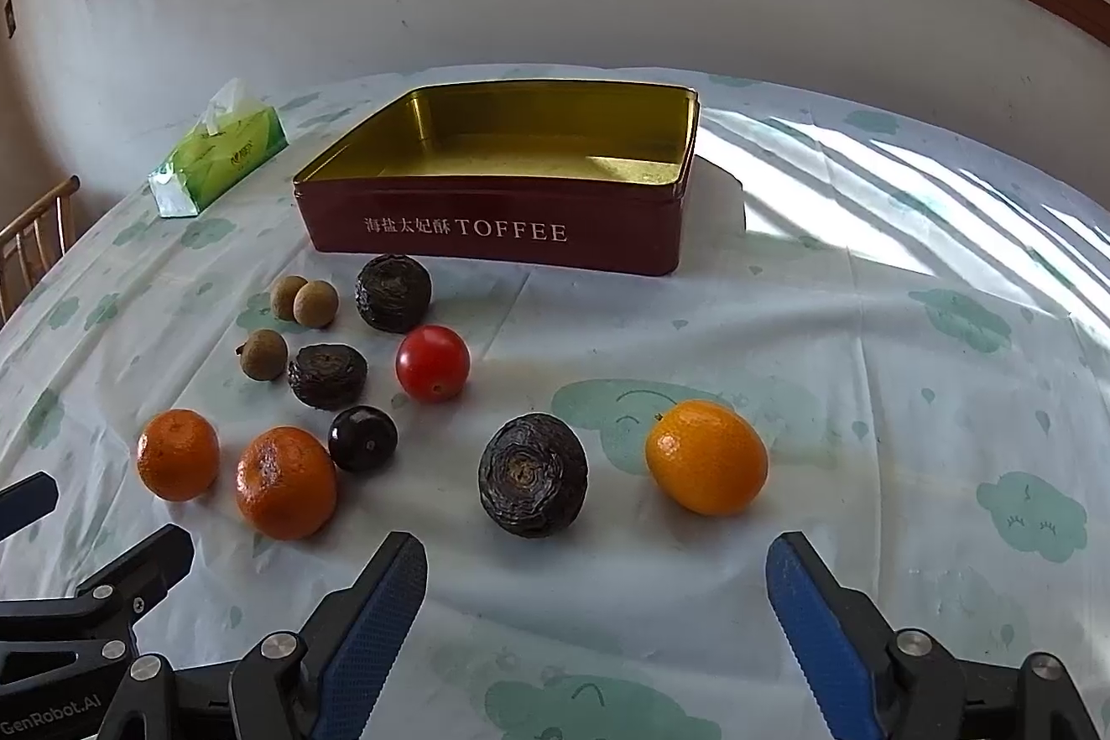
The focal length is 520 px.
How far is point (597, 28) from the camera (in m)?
0.581
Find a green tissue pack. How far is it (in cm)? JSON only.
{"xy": [238, 131], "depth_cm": 36.5}
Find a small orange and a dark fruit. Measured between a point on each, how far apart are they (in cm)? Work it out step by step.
Small orange: at (709, 461), depth ≈ 15.7 cm
Dark fruit: at (532, 468), depth ≈ 16.1 cm
Gap in the image plane ≈ 5.5 cm
Depth gap = 16.1 - 15.7 = 0.4 cm
Straight-line distance = √(gap in the image plane² + depth gap²) = √(5.5² + 0.4²) = 5.5 cm
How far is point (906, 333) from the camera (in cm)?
23.1
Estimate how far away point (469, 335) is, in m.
0.233
